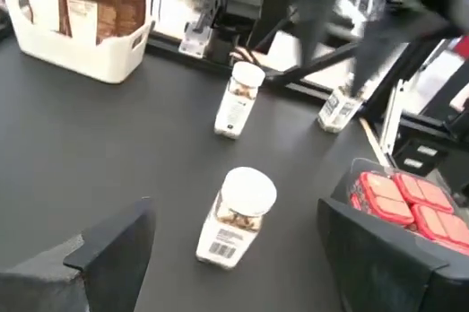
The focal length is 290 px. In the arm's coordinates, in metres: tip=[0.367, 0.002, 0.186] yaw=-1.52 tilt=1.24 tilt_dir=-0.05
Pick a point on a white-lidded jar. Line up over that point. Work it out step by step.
White-lidded jar: at (245, 200)
Going straight down, the gripper lands: below the picture
Gap right in the picture ≈ 0.043 m
Gap up in the picture ≈ 0.091 m
Picture right, in the arm's axes = (cos(yaw), sin(yaw)) = (cos(-1.52), sin(-1.52)) = (0.051, -0.999)
Picture up, in the arm's axes = (-sin(yaw), cos(yaw)) = (0.999, 0.051)
Move = gap right * picture right + gap up * picture up = 0.043 * (0.051, -0.999) + 0.091 * (0.999, 0.051) = (0.093, -0.038) m
Goal = tip + move = (0.367, 0.002) + (0.093, -0.038) = (0.460, -0.036) m
Length of the move = sqrt(0.093^2 + (-0.038)^2) = 0.100 m
Lined up already (within 0.02 m)? 0.100 >= 0.02, so no
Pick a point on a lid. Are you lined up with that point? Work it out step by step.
Lid: at (460, 234)
Going straight down, the gripper lands: below the picture
Gap right in the picture ≈ 0.297 m
Gap up in the picture ≈ 0.119 m
Picture right, in the arm's axes = (cos(yaw), sin(yaw)) = (cos(-1.52), sin(-1.52)) = (0.051, -0.999)
Picture up, in the arm's axes = (-sin(yaw), cos(yaw)) = (0.999, 0.051)
Move = gap right * picture right + gap up * picture up = 0.297 * (0.051, -0.999) + 0.119 * (0.999, 0.051) = (0.134, -0.291) m
Goal = tip + move = (0.367, 0.002) + (0.134, -0.291) = (0.501, -0.289) m
Length of the move = sqrt(0.134^2 + (-0.291)^2) = 0.320 m
Lined up (within 0.02 m)? 0.320 >= 0.02, so no
